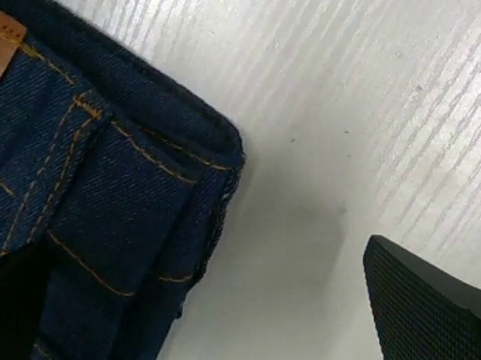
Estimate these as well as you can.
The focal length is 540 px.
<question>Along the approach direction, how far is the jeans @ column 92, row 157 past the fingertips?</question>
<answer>1.6 cm</answer>
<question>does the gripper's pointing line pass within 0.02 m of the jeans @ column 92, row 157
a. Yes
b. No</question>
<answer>b</answer>
